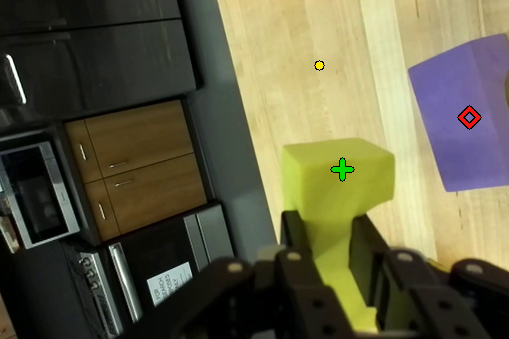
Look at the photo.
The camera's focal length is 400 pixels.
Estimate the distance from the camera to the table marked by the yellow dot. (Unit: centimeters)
33.8 centimeters
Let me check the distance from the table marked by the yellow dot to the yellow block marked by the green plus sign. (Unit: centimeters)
21.1 centimeters
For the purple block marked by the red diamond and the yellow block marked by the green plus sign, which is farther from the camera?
the purple block
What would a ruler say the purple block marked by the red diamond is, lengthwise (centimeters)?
7.7 centimeters
